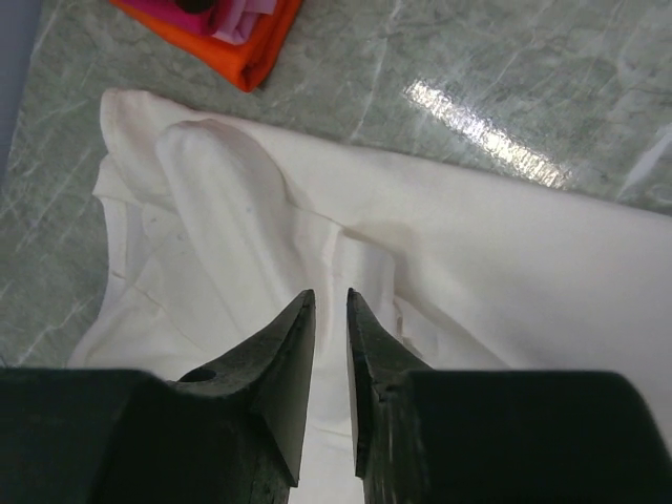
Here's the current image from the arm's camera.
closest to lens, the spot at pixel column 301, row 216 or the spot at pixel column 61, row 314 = spot at pixel column 301, row 216
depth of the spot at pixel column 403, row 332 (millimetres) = 200
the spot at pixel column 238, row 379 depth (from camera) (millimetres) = 73
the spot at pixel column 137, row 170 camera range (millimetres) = 279
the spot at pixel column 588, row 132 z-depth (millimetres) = 164
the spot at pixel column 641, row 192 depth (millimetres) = 156
